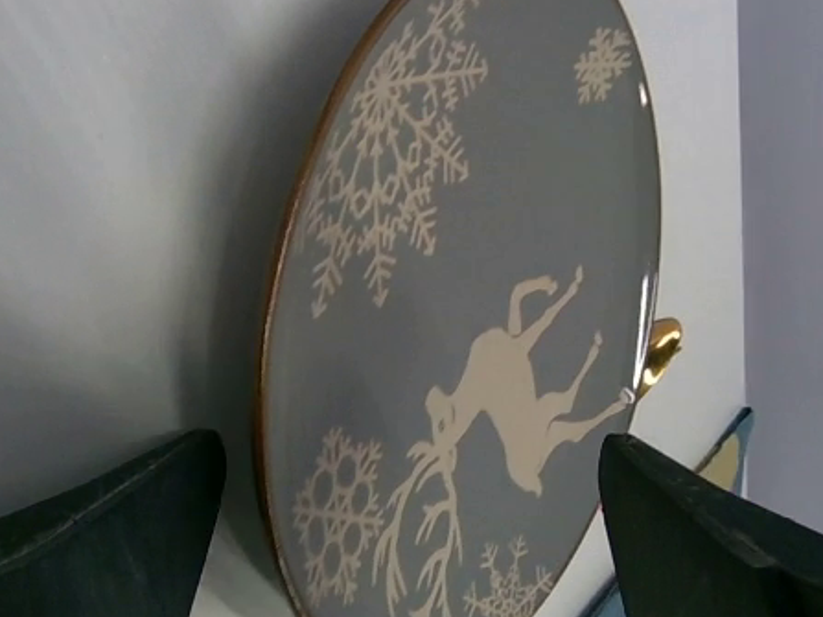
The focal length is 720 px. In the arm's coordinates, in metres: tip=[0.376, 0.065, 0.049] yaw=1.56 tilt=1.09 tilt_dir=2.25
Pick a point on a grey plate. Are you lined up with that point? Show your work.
Grey plate: at (464, 288)
Where the gripper would land if lowered straight down: (327, 425)
Gap right in the image: about 0.067 m
Gap up in the image: about 0.021 m
Image right, in the arm's axes = (cos(yaw), sin(yaw)) = (cos(1.56), sin(1.56)) = (0.011, 1.000)
Image up, in the arm's axes = (-sin(yaw), cos(yaw)) = (-1.000, 0.011)
Move = gap right * image right + gap up * image up = 0.067 * (0.011, 1.000) + 0.021 * (-1.000, 0.011) = (-0.020, 0.067) m
Goal = tip + move = (0.376, 0.065) + (-0.020, 0.067) = (0.356, 0.132) m
Length of the move = sqrt((-0.020)^2 + 0.067^2) = 0.070 m
Lined up (within 0.02 m)? 0.070 >= 0.02, so no
